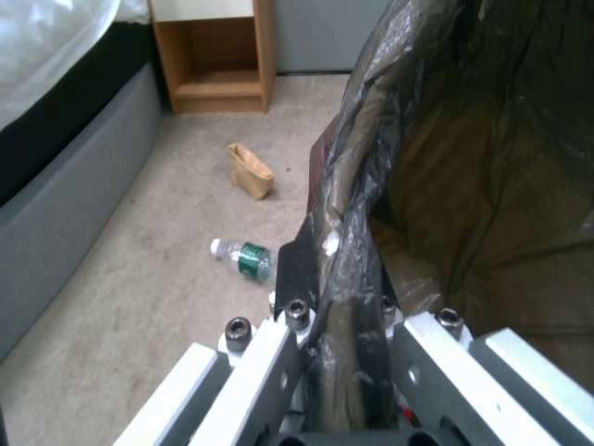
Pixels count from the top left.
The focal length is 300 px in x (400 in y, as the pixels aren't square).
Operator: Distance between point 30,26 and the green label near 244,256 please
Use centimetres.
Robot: 53.9 centimetres
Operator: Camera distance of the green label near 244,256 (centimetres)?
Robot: 68.6 centimetres
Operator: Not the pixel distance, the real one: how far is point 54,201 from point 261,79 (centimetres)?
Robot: 72.0 centimetres
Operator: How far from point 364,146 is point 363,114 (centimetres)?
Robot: 0.9 centimetres
